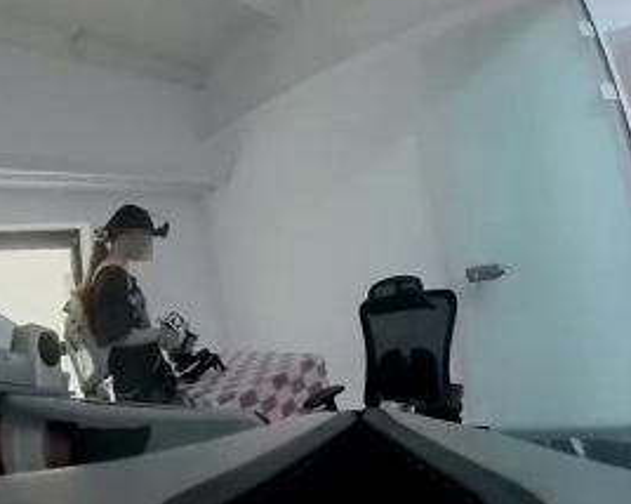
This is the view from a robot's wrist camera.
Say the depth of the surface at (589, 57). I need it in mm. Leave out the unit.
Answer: 1292
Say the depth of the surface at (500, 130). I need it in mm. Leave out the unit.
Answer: 1613
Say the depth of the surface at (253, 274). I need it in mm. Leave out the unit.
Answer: 2864
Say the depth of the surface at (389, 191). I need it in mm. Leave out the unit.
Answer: 2048
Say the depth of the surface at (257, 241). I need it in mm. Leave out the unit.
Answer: 2812
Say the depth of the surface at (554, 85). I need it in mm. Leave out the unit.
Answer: 1419
